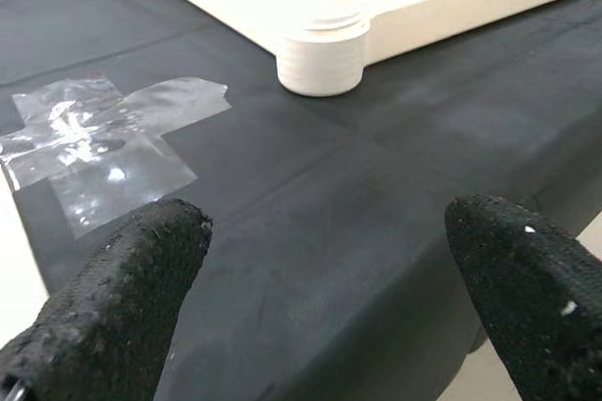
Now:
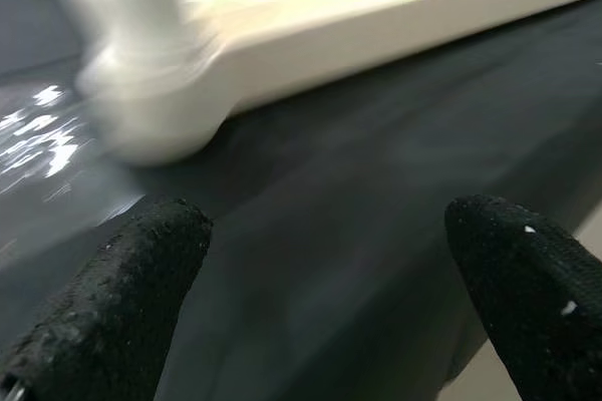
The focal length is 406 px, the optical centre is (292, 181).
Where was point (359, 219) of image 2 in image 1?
[396, 196]
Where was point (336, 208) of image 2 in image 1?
[374, 186]
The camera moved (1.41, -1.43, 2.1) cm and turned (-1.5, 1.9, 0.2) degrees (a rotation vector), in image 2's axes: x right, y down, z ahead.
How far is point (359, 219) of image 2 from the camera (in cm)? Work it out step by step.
Same point in image 1: (396, 196)
Lens distortion: small
Corrected for the turn = (396, 196) rotated by (1.5, -1.9, -0.2) degrees = (382, 185)
Disparity in y = 185 − 219 = -34 px
Pixels from centre = 185 − 181 = 4 px
Depth = (focal length × move down − pixels from centre × move ahead) ÷ disparity = (406 × (-1.43) − 4 × 2.1) ÷ (-34) = (-580.58 − 8.4) ÷ (-34) = -588.98 ÷ (-34) = 17.3 cm
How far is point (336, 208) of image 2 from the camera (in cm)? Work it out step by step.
Same point in image 1: (374, 186)
Lens distortion: small
Corrected for the turn = (374, 186) rotated by (1.5, -1.9, -0.2) degrees = (360, 175)
Disparity in y = 175 − 208 = -33 px
Pixels from centre = 175 − 181 = -6 px
Depth = (focal length × move down − pixels from centre × move ahead) ÷ disparity = (406 × (-1.43) − (-6) × 2.1) ÷ (-33) = (-580.58 − (-12.6)) ÷ (-33) = -567.98 ÷ (-33) = 17.2 cm
